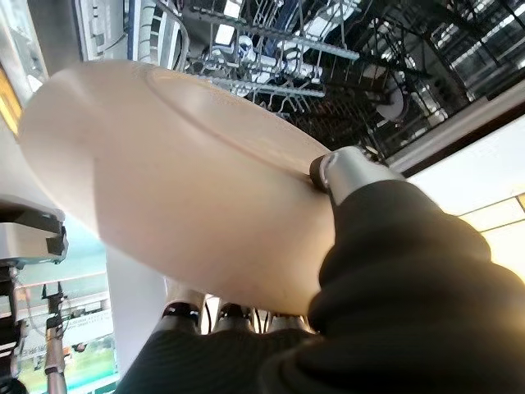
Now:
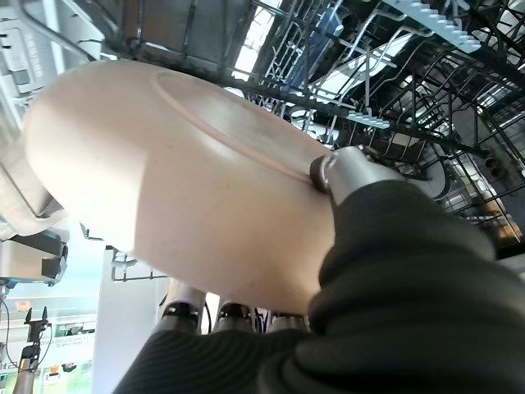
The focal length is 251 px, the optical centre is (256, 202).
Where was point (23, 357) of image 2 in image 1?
[48, 327]
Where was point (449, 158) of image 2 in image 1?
[406, 84]
